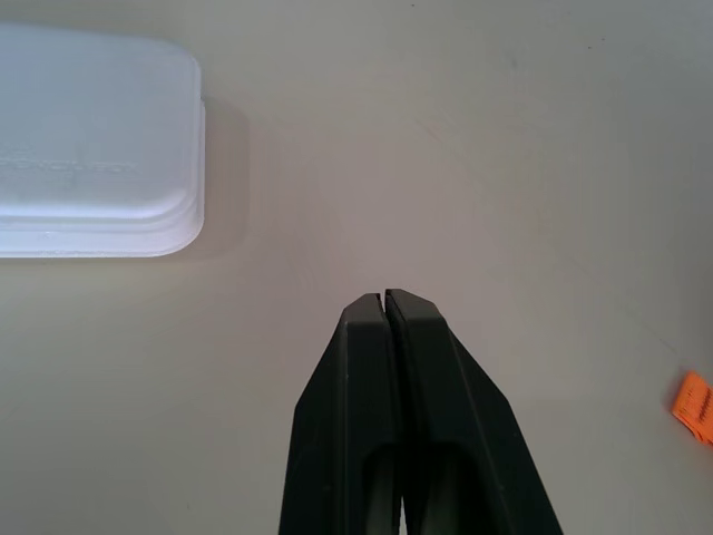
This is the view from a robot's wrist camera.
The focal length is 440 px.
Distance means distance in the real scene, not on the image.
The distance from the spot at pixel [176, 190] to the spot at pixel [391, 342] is 9 centimetres.
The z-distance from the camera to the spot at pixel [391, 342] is 7 centimetres.
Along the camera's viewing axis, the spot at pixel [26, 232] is 13 centimetres out.
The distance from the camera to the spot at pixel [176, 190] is 13 centimetres.
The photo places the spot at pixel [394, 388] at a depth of 6 centimetres.
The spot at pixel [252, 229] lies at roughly 16 centimetres from the camera.
